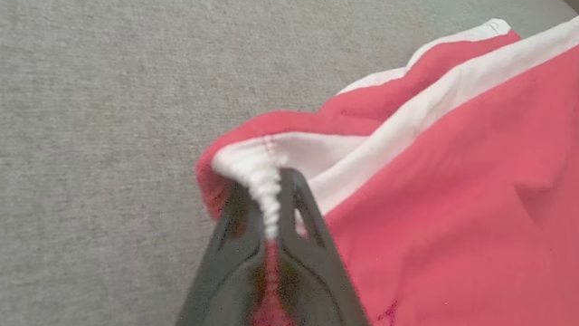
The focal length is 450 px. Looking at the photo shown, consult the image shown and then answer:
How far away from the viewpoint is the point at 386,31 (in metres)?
0.251

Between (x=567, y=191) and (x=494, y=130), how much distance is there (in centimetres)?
5.5

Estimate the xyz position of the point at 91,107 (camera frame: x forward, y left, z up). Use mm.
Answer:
(137, 64, 18)

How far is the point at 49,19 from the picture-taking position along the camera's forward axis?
0.467 feet

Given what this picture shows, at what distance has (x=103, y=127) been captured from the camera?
13.7 cm

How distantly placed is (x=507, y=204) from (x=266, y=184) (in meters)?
0.117

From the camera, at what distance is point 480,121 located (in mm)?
179

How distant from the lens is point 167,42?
0.537 ft

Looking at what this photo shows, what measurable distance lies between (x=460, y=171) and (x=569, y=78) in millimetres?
120

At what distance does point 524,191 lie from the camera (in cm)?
18.5

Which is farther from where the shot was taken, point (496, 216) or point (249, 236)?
point (496, 216)

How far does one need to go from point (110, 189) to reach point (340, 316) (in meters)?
0.089

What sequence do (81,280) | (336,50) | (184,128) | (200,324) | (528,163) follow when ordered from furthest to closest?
(336,50) > (528,163) > (184,128) > (81,280) > (200,324)

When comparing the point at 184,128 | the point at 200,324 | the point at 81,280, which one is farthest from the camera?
the point at 184,128

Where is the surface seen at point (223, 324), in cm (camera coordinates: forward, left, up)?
(6.6, 1.0, -2.3)

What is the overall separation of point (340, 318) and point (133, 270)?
3.07 inches

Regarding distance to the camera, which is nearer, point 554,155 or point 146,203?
point 146,203

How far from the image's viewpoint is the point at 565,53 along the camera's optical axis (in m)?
0.243

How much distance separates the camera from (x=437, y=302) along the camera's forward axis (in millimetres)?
141

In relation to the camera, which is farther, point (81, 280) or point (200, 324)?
point (81, 280)

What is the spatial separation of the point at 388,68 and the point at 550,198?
0.095m

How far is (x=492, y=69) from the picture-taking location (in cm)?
20.0

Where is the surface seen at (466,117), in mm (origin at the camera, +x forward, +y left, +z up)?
(174, -68, 18)
